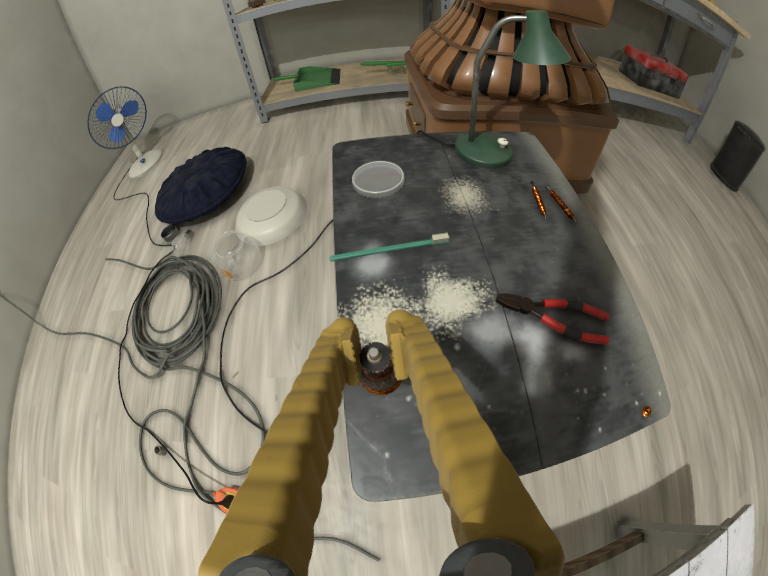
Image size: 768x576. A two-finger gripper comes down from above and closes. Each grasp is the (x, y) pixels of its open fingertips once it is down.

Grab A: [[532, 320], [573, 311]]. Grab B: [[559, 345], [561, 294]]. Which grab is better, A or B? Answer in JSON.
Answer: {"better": "B", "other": "finger_hits_object"}

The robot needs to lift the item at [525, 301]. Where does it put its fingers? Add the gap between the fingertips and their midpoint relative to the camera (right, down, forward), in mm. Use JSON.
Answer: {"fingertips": [[552, 338], [554, 294]], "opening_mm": 71, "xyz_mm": [239, 39, 400]}

